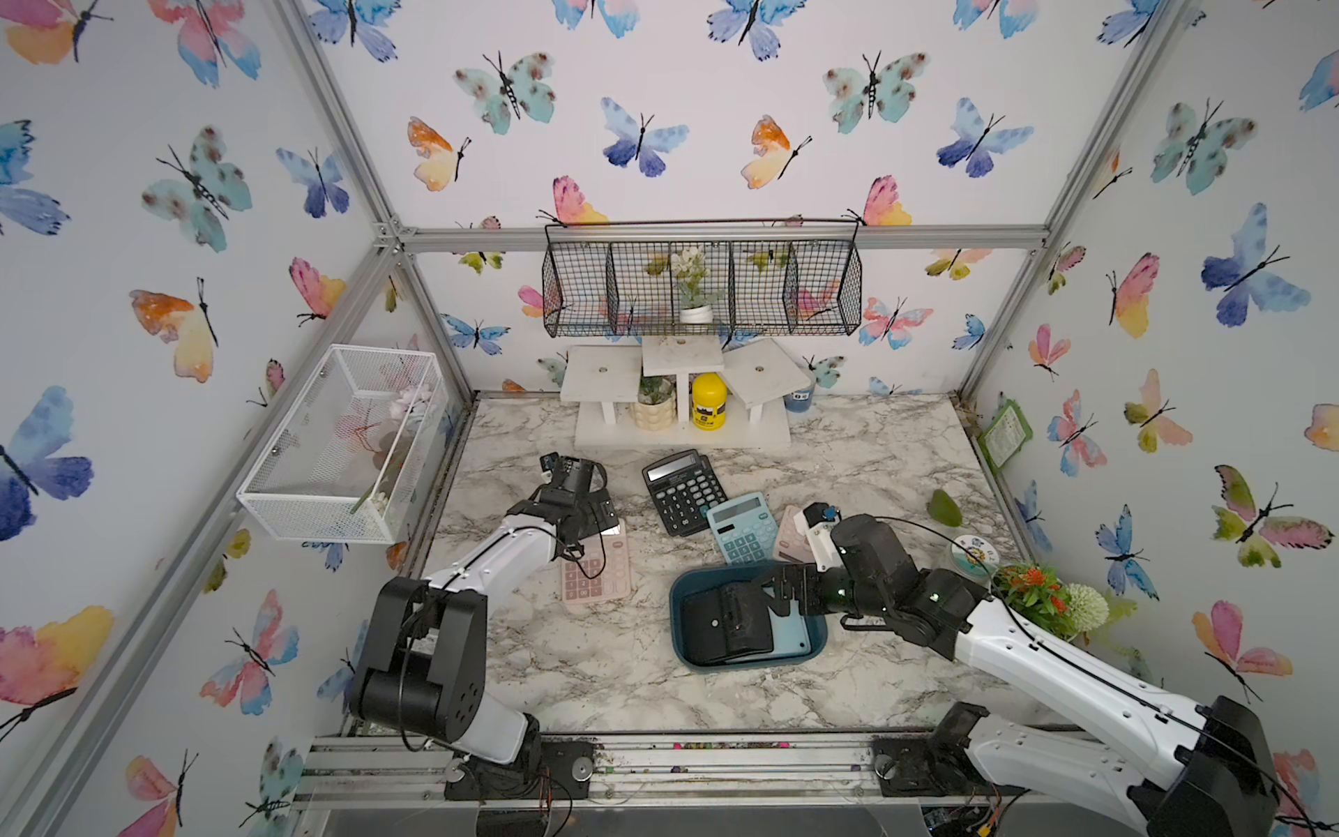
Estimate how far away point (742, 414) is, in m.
1.167
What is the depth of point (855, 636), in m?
0.877
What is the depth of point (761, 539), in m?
0.972
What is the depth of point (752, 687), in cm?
83.1
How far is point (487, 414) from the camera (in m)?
1.202
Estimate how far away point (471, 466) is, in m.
1.103
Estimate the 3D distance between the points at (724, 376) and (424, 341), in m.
0.628
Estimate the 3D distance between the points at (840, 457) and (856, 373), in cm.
21.3
